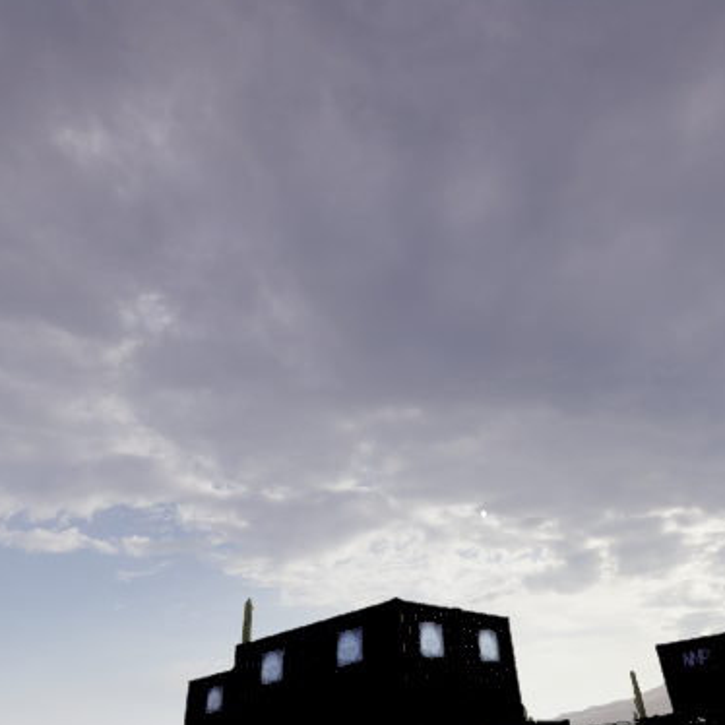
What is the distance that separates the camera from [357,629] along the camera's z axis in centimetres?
1513

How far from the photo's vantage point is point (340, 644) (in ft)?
50.3

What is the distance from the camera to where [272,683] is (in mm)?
16452

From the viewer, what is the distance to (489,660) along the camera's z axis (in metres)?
16.2

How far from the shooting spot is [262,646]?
17.3 meters

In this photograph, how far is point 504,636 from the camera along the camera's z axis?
1713 cm

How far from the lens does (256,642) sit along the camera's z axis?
57.4 feet

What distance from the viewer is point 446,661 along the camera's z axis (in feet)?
49.4
